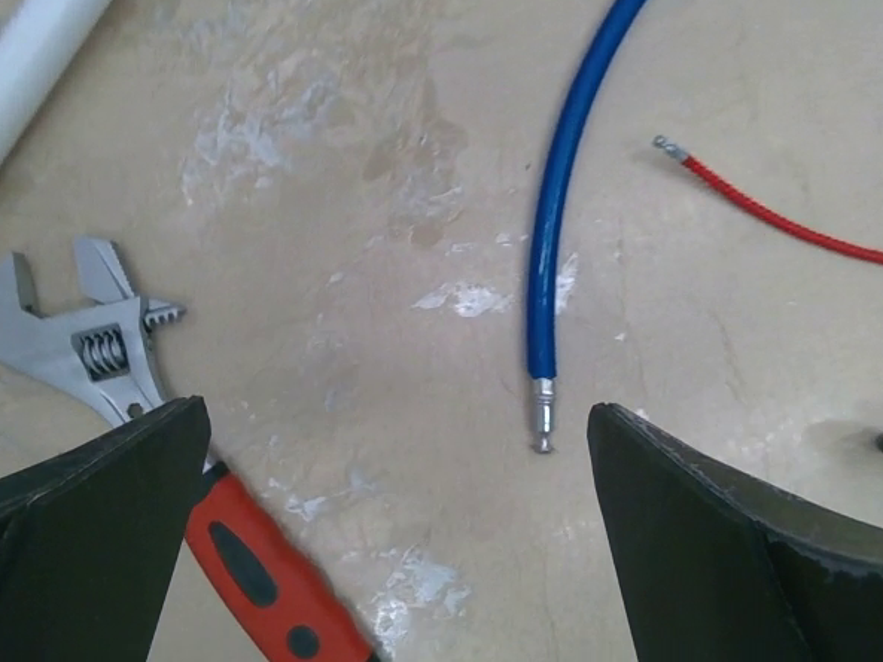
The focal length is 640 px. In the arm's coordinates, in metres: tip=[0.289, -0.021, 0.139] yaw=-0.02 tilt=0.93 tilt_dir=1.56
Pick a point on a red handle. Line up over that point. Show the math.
Red handle: at (273, 588)
Spot straight below the gripper: (409, 393)
Gap right in the picture: about -0.053 m
Gap up in the picture: about -0.078 m
Picture right, in the arm's axes = (cos(yaw), sin(yaw)) = (cos(-0.02), sin(-0.02)) = (1.000, -0.020)
Picture up, in the arm's axes = (-sin(yaw), cos(yaw)) = (0.020, 1.000)
Move = gap right * picture right + gap up * picture up = -0.053 * (1.000, -0.020) + (-0.078) * (0.020, 1.000) = (-0.055, -0.077) m
Target = tip + move = (0.289, -0.021) + (-0.055, -0.077) = (0.234, -0.098) m
Distance to move = sqrt((-0.055)^2 + (-0.077)^2) = 0.095 m
Lined up to begin with (within 0.02 m)? 0.095 >= 0.02, so no
